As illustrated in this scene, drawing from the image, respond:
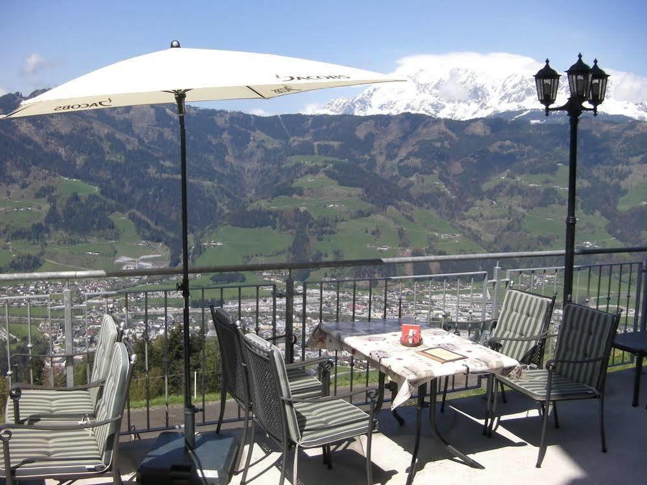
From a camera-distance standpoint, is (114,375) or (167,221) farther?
(167,221)

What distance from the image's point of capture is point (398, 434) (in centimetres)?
448

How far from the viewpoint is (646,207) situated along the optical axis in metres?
55.7

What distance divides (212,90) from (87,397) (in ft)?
7.14

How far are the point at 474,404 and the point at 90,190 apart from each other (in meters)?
52.8

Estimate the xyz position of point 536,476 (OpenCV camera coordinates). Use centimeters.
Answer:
(139, 153, 388)

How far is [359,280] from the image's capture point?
14.6 ft

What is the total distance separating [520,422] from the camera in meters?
4.75

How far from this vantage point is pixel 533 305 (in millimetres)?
4840

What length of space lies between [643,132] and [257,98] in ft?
241

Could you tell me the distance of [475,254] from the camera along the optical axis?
5.55 m

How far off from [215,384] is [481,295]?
424 cm

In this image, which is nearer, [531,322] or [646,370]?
[531,322]

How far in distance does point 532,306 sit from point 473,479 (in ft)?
5.32

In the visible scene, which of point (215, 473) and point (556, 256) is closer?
point (215, 473)

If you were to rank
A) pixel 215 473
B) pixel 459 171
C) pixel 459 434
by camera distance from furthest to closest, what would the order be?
pixel 459 171
pixel 459 434
pixel 215 473

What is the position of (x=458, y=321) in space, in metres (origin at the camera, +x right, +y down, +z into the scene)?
(1.17, 0.68, 5.12)

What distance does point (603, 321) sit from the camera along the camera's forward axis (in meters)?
4.18

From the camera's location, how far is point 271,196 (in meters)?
66.6

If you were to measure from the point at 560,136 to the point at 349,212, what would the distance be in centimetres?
2880

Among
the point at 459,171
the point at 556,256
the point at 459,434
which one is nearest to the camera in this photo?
the point at 459,434

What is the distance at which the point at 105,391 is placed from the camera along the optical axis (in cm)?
316

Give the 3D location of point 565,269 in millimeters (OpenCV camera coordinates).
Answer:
(2311, 253, 5660)
